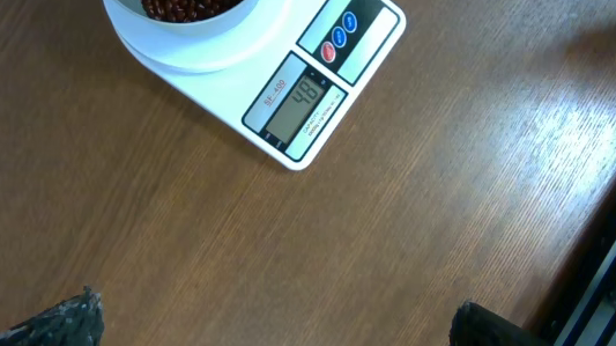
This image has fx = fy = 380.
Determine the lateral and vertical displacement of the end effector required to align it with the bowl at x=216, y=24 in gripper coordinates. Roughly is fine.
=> left by 4 centimeters, up by 6 centimeters
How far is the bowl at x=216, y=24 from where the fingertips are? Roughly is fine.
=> 21 centimeters
